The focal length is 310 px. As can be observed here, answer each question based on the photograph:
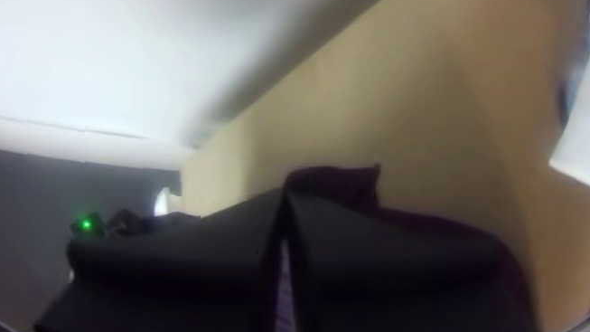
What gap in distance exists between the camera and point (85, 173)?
4.879ft

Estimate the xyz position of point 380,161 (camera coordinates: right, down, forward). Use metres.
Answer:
(0.086, -0.003, 0.304)

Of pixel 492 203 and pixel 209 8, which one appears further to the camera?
pixel 209 8

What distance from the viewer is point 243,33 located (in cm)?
57.5

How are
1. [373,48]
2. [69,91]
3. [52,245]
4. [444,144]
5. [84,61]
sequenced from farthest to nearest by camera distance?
[52,245] > [69,91] > [84,61] > [373,48] > [444,144]

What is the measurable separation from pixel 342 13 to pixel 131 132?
928 millimetres

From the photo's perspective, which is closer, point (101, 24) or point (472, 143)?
point (472, 143)

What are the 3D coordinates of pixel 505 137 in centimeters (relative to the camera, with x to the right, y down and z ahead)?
(16.3, -1.5, 20.0)

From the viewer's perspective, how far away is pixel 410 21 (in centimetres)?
26.7

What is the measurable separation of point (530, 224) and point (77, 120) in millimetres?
1219

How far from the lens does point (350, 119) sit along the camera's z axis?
0.338 m

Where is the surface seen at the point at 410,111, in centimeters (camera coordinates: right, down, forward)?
(10.9, -4.8, 27.4)

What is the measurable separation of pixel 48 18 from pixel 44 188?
1364 mm

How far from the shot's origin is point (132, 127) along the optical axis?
1020 millimetres

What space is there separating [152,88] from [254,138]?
424 millimetres

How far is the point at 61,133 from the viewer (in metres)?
1.022

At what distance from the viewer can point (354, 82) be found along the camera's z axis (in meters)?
0.332

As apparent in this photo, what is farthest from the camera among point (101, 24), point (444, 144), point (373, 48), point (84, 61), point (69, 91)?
point (69, 91)

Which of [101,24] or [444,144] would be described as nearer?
[444,144]

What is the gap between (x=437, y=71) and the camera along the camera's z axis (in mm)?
248

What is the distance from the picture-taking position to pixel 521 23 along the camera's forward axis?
0.581ft

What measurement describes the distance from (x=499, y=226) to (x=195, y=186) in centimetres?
67.3

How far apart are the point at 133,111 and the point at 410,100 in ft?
2.882
